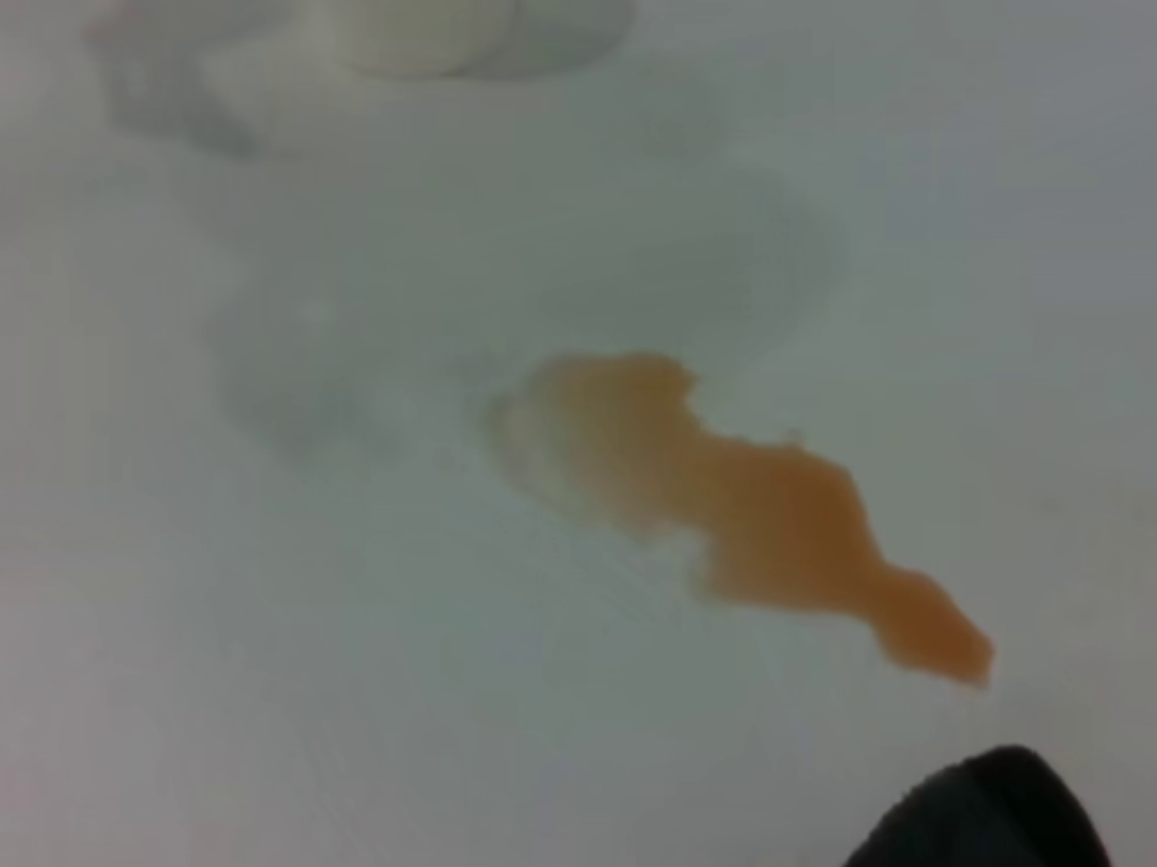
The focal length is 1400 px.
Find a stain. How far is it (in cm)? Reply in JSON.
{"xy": [601, 436], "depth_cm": 29.1}
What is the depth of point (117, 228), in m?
0.330
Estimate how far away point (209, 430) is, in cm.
28.9
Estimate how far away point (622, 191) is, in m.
0.347
